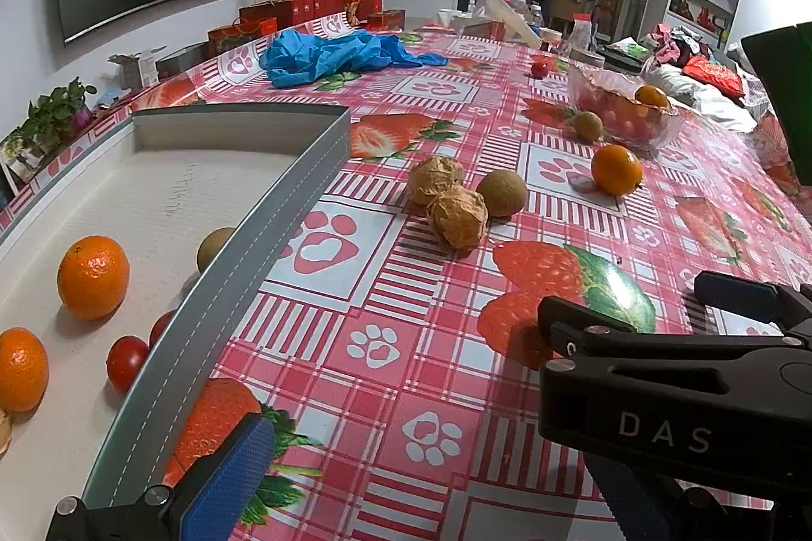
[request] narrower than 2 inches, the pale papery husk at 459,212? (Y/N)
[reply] Y.
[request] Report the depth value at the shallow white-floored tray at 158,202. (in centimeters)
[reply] 17.7 centimeters.
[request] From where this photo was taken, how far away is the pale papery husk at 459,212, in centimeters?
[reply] 15.4 centimeters.
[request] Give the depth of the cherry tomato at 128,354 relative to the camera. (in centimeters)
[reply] 9.9 centimeters.
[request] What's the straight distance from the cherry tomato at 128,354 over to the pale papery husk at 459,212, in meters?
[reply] 0.143 meters.
